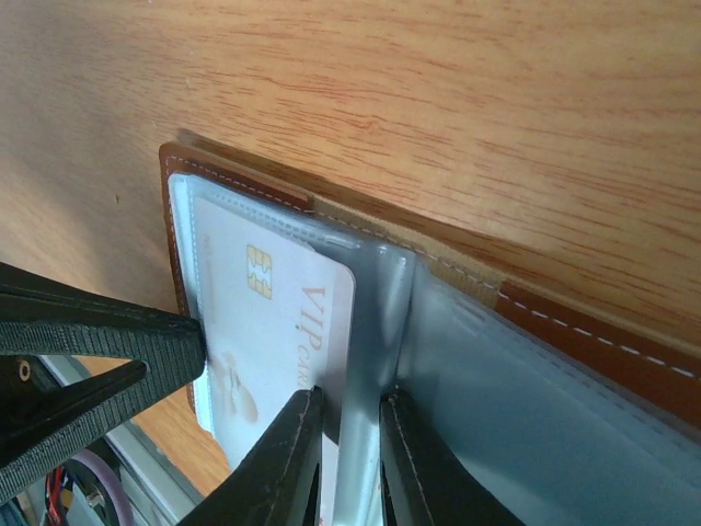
1. Is the card holder at (x=539, y=426) closer to the image's right edge than to its left edge?
yes
2. If this photo were printed and then turned round through a full circle, which side would the card holder at (x=539, y=426) be on, left or right?
right
